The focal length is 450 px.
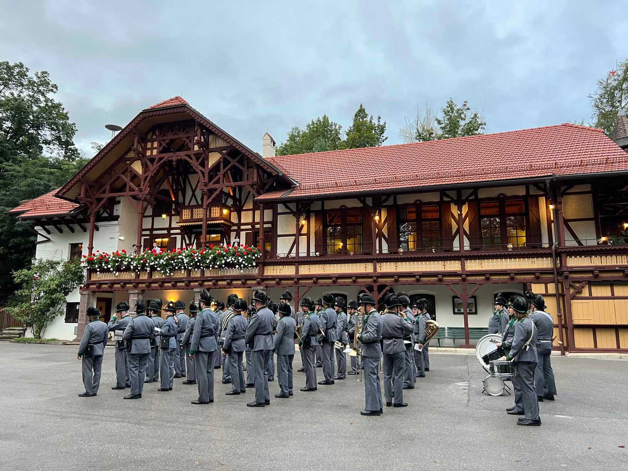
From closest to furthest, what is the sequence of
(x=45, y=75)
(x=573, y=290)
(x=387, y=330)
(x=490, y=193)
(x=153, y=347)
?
(x=387, y=330) < (x=153, y=347) < (x=573, y=290) < (x=490, y=193) < (x=45, y=75)

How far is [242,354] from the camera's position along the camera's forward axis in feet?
31.3

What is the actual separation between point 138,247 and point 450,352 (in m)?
15.8

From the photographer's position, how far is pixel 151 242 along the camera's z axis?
2588 cm

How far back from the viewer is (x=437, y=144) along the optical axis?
24953 mm

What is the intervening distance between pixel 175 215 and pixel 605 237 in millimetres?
21190

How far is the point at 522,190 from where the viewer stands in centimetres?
1991

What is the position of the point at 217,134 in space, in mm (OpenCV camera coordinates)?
(-4870, -5100, 22562)

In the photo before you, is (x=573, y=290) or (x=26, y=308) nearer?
(x=573, y=290)

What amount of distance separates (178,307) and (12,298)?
24.2 meters

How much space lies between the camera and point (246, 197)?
2453 centimetres

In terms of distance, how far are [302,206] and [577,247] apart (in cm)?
1187

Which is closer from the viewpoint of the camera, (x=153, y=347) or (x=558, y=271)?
(x=153, y=347)

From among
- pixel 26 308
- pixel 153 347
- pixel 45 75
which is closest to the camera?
pixel 153 347

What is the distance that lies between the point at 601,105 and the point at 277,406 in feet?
132

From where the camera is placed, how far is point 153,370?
1158 cm

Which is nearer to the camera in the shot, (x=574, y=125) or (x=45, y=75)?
(x=574, y=125)

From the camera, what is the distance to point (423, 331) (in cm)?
1105

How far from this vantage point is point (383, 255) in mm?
19484

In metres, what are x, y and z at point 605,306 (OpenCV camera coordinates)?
(10.77, 2.64, 16.59)

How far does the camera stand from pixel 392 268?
19.4 m

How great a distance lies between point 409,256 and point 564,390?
969 cm

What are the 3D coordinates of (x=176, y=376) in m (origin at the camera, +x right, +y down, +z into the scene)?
(-3.78, 3.86, 12.30)
